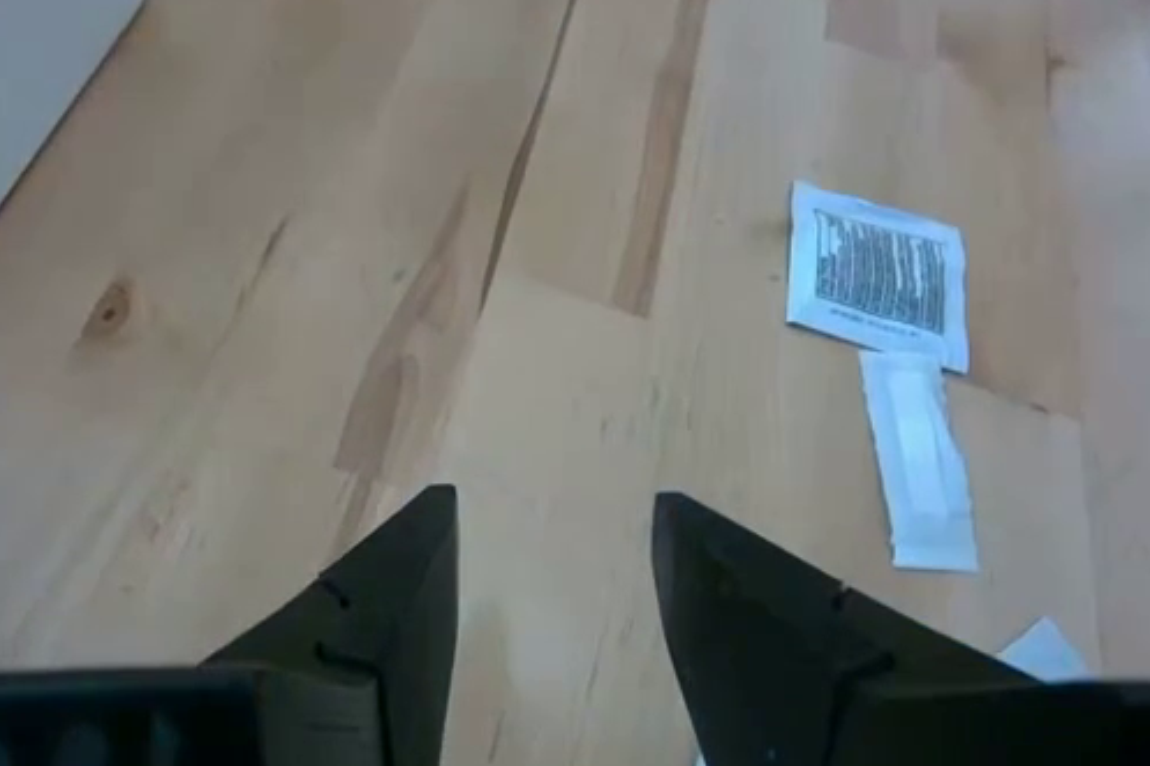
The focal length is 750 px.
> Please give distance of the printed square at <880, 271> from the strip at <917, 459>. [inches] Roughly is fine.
2 in.
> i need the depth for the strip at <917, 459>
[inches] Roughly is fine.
8 in.
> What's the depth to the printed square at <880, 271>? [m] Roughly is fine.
0.22 m.
